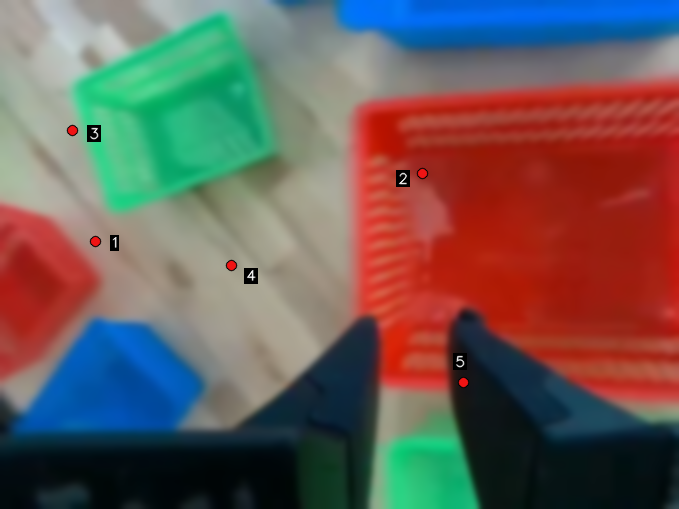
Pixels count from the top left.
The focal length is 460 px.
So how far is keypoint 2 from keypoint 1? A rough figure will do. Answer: The segment joining keypoint 2 and keypoint 1 has a length of 366 millimeters.
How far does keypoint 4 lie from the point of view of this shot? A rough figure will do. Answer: Keypoint 4 appears at a camera distance of 427 millimeters.
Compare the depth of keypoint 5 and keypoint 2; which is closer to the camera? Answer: Of keypoint 2 and keypoint 5, the one nearer the lens is keypoint 5.
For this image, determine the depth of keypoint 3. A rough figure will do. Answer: The distance between the lens and keypoint 3 is 464 millimeters.
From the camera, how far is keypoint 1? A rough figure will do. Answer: The image puts keypoint 1 at a depth of 466 millimeters.
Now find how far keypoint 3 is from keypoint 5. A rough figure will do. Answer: The real-world distance between keypoint 5 and keypoint 3 is approximately 492 millimeters.
